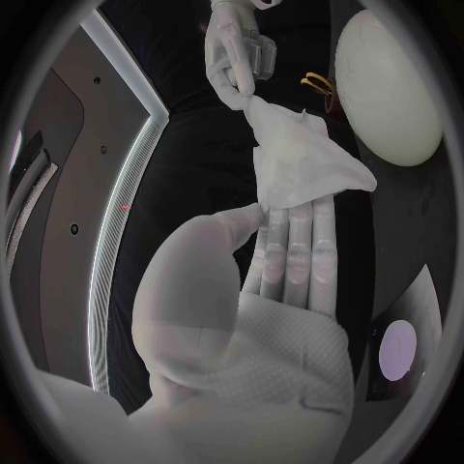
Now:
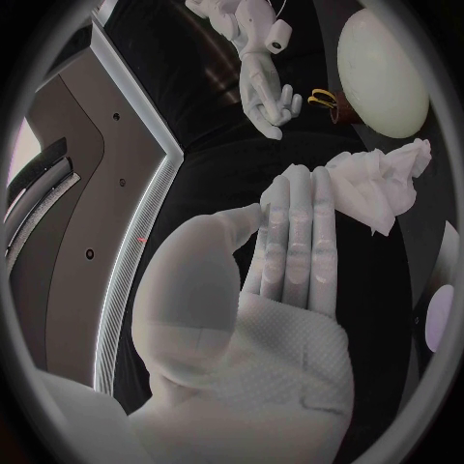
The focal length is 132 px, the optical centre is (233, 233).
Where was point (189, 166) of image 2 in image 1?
[175, 128]
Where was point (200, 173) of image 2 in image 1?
[185, 137]
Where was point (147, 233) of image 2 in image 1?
[131, 199]
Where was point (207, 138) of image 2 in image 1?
[194, 99]
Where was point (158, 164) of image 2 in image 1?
[141, 126]
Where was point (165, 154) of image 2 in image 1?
[149, 115]
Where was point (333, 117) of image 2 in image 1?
[327, 106]
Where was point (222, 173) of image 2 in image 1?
[208, 139]
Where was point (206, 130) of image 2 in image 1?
[194, 90]
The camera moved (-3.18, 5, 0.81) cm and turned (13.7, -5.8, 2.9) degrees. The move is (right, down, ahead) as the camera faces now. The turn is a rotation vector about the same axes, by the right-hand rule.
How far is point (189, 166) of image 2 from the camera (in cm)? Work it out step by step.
Match in image 1: (175, 128)
Lens distortion: too large to triangulate
Depth ~ 130.3 cm
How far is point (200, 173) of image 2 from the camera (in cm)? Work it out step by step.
Match in image 1: (185, 137)
Lens distortion: too large to triangulate
Depth ~ 115.3 cm
